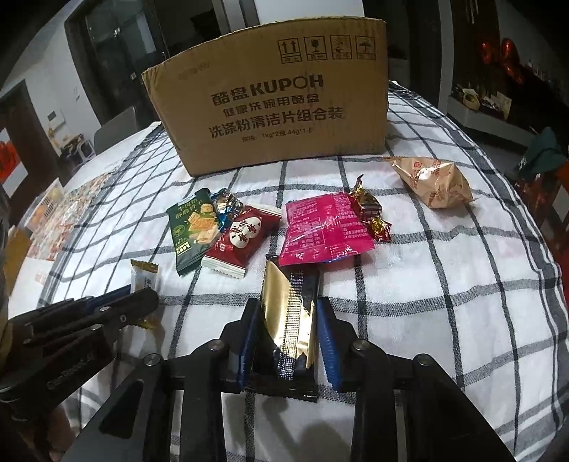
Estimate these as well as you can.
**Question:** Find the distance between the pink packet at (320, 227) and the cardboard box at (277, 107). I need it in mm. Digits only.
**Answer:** 130

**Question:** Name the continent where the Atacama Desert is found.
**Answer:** The Atacama Desert is in South America.

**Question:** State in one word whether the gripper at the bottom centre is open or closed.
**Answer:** Open

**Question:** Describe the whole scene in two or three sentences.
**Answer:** A black robotic gripper reaches over a table covered with a white cloth that has dark checked lines. Several shiny wrapped packets in colours such as green, red, pink and gold lie on the cloth, with a printed cardboard box behind them. A room with dark furniture and windows or glass panels is visible in the background.

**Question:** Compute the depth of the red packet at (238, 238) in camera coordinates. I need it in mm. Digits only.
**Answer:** 149

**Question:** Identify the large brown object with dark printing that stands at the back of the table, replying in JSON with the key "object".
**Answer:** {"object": "cardboard box"}

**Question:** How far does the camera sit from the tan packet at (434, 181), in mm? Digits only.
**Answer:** 136

